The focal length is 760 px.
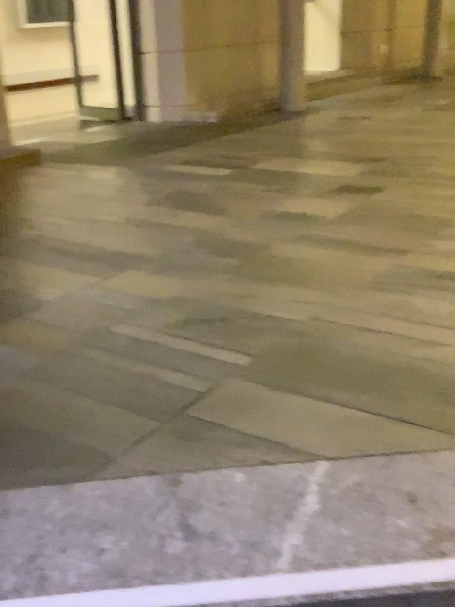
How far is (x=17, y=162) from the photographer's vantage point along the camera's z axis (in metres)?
4.25

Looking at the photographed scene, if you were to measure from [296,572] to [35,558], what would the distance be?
0.41m

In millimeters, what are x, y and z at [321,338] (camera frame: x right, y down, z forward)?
(240, 92, 1946)

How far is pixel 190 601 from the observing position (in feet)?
3.54

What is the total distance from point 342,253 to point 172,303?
71cm

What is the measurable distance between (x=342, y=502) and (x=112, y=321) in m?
1.00

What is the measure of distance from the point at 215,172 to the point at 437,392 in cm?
256

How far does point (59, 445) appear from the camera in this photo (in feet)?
4.92

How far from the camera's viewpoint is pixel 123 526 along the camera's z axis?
1.25 m

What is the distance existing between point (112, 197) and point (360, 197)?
1.12m

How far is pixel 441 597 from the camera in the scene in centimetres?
112

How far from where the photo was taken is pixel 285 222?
3.05 m

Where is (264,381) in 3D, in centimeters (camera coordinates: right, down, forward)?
(9, 18, 173)

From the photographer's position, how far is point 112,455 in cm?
146

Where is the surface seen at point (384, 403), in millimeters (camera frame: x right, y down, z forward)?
(335, 212, 1618)

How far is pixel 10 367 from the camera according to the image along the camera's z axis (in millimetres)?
1847

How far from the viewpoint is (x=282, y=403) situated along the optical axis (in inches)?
64.5

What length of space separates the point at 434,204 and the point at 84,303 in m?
1.69
